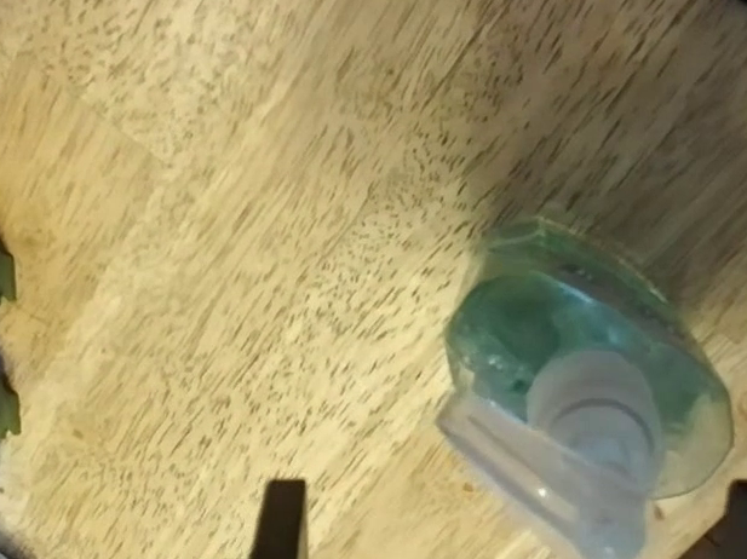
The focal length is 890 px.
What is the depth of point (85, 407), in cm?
34.8
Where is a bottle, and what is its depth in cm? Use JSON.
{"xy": [586, 409], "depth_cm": 17.4}
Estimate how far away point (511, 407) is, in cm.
19.8
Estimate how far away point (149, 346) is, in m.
0.335
